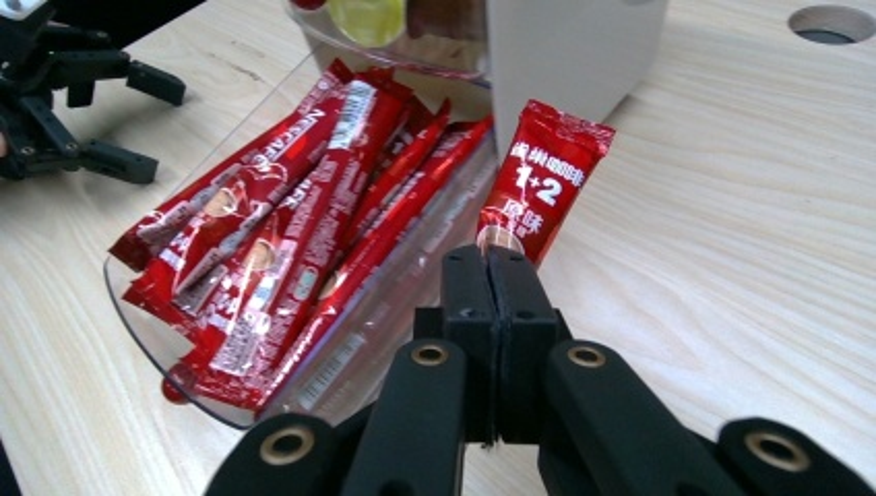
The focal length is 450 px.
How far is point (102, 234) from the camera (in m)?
0.30
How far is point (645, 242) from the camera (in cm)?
23.1
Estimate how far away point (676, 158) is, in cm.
25.9
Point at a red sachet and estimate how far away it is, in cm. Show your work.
Position in the image: (560, 143)
Edge pixels: (501, 168), (574, 198)
Size in the image = √((574 - 501)² + (198 - 168)²) = 79 px
Real size ≈ 2.1 cm
Depth = focal length × real size / size in the image = 450 × 2.1 / 79 = 12.0 cm
